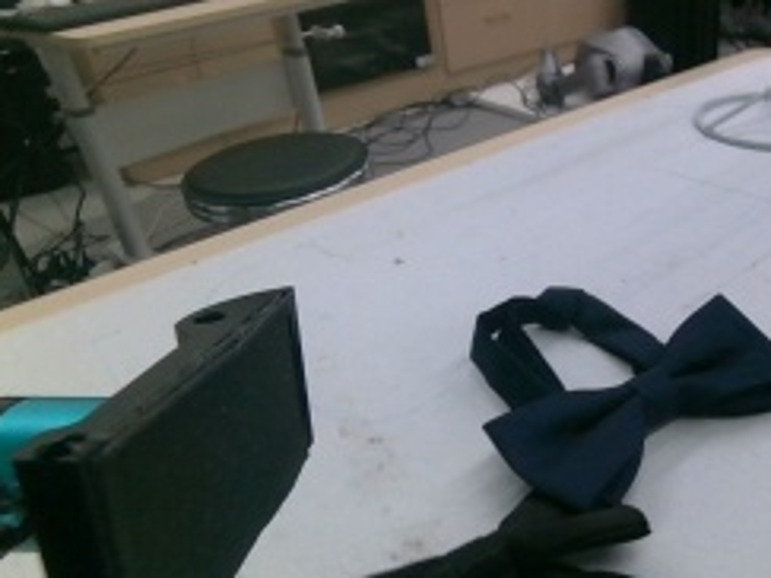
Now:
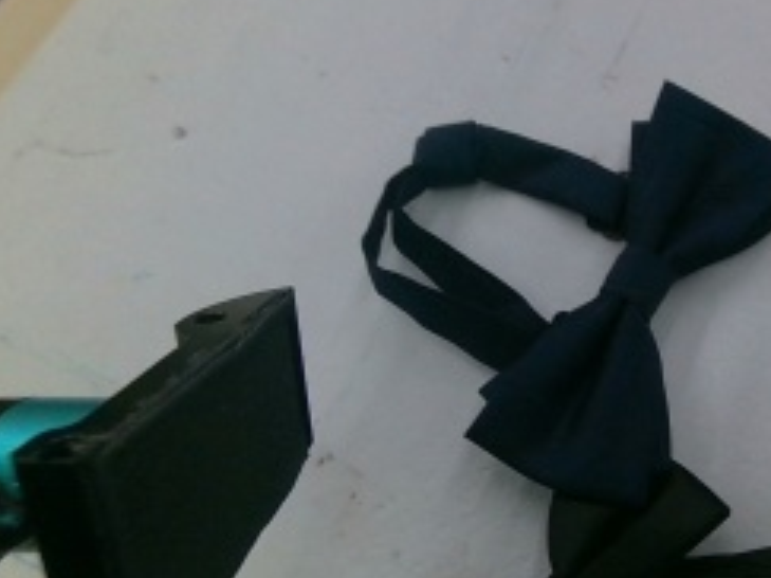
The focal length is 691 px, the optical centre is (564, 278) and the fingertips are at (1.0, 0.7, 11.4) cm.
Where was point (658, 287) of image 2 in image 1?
[663, 401]
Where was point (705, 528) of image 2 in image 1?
[625, 536]
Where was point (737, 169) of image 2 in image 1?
[750, 358]
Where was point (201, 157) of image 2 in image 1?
[402, 275]
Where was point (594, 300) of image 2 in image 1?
[610, 388]
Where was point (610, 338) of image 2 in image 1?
[611, 411]
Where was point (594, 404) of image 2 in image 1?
[581, 440]
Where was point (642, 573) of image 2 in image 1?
[566, 545]
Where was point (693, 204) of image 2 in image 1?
[709, 366]
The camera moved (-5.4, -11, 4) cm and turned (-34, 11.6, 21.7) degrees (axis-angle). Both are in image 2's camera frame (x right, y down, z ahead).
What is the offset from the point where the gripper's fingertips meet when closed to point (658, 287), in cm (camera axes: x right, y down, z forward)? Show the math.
In image 1: (663, 401)
Lens distortion: small
Corrected for the turn = (663, 401) rotated by (34, -11.6, -21.7) degrees = (482, -41)
Parallax in y = -41 − 287 = -328 px
Pixels from centre = -41 − 278 = -319 px
Depth = (focal length × move down − pixels from centre × move ahead) / parallax = (691 × (-11) − (-319) × 4) / (-328) = (-7601 − (-1276)) / (-328) = -6325 / (-328) = 19.3 cm
Right of the camera = (x − centre x) × depth / focal length = (658 − 564) × 19.3 / 691 = 2.6 cm
Down from the camera = (y − centre y) × depth / focal length = (287 − 278) × 19.3 / 691 = 0.3 cm
Offset = (right, down, depth) − fingertips = (2.6, 0.3, 19.3) − (1.0, 0.7, 11.4) = (1.6, -0.4, 7.9) cm
If I closed now, would that point be between the fingertips? no
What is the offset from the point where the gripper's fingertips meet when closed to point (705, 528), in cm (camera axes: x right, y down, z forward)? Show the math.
In image 1: (625, 536)
Lens distortion: small
Corrected for the turn = (625, 536) rotated by (34, -11.6, -21.7) degrees = (494, 107)
Parallax in y = 107 − 528 = -421 px
Pixels from centre = 107 − 278 = -171 px
Depth = (focal length × move down − pixels from centre × move ahead) / parallax = (691 × (-11) − (-171) × 4) / (-421) = (-7601 − (-684)) / (-421) = -6917 / (-421) = 16.4 cm
Right of the camera = (x − centre x) × depth / focal length = (705 − 564) × 16.4 / 691 = 3.3 cm
Down from the camera = (y − centre y) × depth / focal length = (528 − 278) × 16.4 / 691 = 5.9 cm
Offset = (right, down, depth) − fingertips = (3.3, 5.9, 16.4) − (1.0, 0.7, 11.4) = (2.3, 5.2, 5.0) cm
If I closed now, would that point be between the fingertips? no
